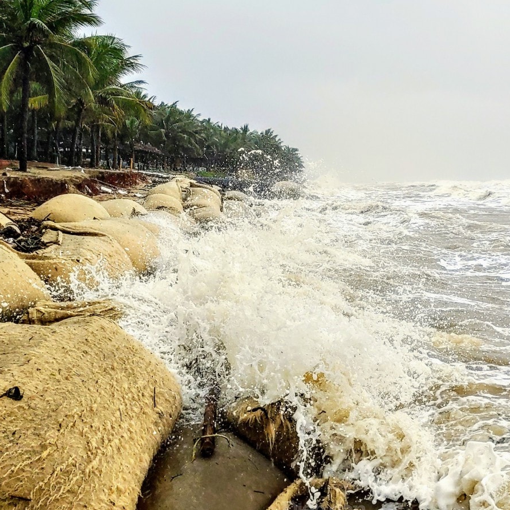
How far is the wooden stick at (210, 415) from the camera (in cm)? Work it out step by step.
Edge pixels: (213, 382), (206, 457)
Real span ≈ 37.2 cm
Span in pixels = √((213 − 206)² + (457 − 382)²) = 75 px
Focal length ≈ 460 px
Depth = focal length × real span ÷ span in pixels = 460 × 37.2 ÷ 75 = 228.2 cm
